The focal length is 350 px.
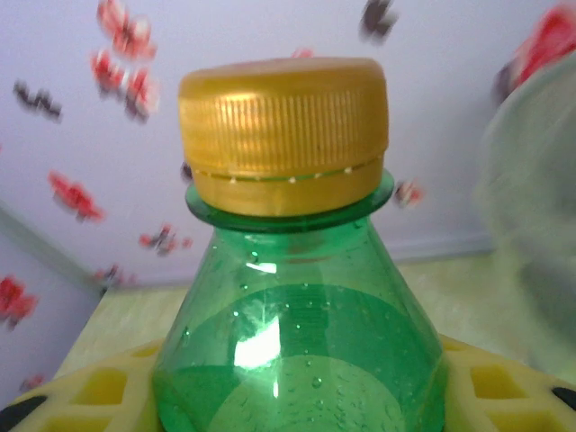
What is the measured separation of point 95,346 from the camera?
27.46 inches

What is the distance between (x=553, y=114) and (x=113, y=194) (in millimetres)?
615

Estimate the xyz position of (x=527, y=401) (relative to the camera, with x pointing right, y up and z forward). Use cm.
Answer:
(3.9, -3.1, 5.7)

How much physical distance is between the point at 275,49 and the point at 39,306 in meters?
0.748

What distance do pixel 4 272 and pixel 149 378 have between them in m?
0.845

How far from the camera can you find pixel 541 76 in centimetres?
23.5

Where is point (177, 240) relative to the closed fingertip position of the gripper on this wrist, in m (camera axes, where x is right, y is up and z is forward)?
(-0.217, -0.010, 0.577)

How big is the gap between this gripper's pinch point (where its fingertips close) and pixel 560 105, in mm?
264

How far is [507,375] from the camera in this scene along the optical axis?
65 mm

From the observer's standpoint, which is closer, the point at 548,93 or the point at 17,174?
the point at 548,93

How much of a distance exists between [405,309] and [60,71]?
1.770ft

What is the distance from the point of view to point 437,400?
0.063 metres

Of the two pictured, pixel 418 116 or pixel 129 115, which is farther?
pixel 129 115

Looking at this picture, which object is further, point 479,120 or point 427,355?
point 479,120

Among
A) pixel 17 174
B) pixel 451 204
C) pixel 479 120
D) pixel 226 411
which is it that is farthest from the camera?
pixel 17 174

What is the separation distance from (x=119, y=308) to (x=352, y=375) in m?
0.812

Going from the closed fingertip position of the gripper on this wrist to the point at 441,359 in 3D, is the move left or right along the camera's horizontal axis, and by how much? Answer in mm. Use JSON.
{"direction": "right", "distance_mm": 29}

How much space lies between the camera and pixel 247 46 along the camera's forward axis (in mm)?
378

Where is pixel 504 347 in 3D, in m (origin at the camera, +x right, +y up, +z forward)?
(0.240, -0.147, 0.389)

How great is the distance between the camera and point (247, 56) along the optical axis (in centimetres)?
38.6

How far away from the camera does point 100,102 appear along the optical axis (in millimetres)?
471

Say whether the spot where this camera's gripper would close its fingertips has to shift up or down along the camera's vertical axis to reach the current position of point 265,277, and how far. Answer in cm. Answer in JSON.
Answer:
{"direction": "up", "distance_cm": 2.6}

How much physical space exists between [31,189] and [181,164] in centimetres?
33.8

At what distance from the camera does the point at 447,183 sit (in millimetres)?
453

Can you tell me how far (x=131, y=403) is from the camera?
0.200ft

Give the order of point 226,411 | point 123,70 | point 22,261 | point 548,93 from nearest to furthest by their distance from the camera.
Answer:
point 226,411
point 548,93
point 123,70
point 22,261

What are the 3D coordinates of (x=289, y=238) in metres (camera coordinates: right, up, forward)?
(0.000, -0.004, 0.059)
